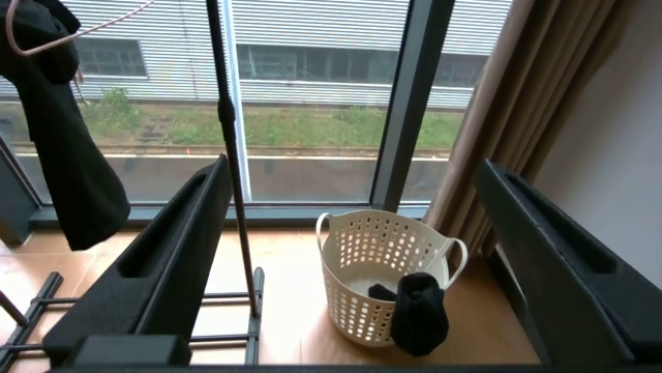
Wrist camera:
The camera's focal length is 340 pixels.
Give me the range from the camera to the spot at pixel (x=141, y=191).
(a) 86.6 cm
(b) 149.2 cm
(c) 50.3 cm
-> b
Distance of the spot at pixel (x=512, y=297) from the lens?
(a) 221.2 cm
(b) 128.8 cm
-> b
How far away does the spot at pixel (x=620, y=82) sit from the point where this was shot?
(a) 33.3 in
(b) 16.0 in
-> a
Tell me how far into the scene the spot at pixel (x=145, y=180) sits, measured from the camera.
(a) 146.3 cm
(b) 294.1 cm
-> a
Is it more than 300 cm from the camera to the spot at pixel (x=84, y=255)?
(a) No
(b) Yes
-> a
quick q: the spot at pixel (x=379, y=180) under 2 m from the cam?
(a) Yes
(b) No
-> a
